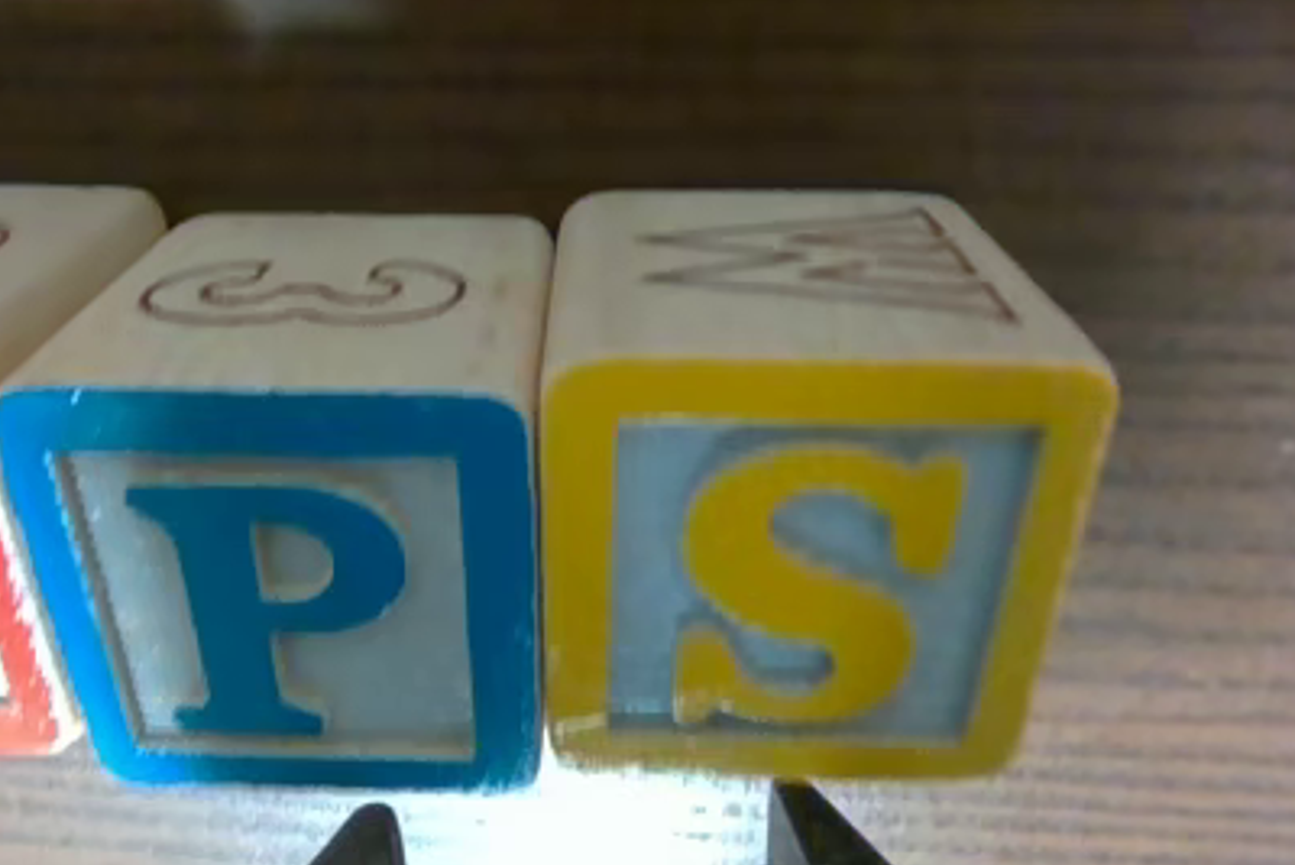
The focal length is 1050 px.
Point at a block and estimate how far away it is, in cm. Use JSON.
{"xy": [830, 409], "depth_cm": 5.5}
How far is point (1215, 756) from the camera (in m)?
0.105
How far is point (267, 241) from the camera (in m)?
0.074
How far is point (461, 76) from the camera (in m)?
0.075
